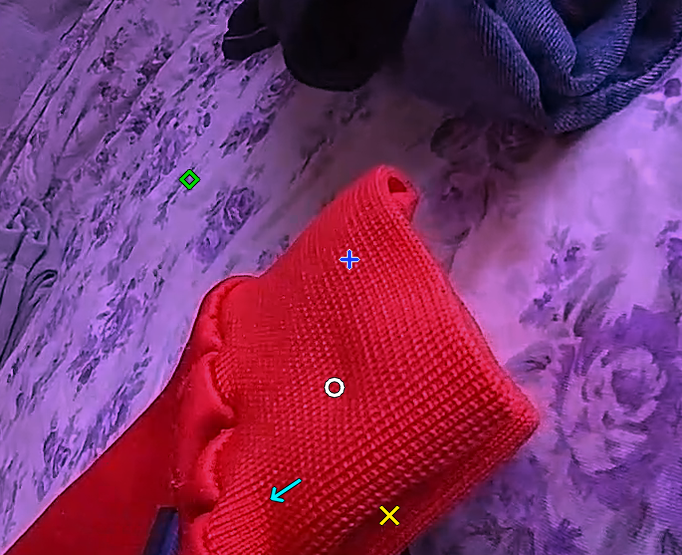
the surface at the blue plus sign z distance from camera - 4.1 inches
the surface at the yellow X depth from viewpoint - 3.3 inches
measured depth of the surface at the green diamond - 13.9 inches
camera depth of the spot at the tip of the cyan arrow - 3.6 inches
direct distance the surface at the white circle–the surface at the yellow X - 0.8 inches
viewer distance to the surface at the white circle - 3.7 inches
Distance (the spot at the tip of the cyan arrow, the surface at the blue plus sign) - 1.6 inches
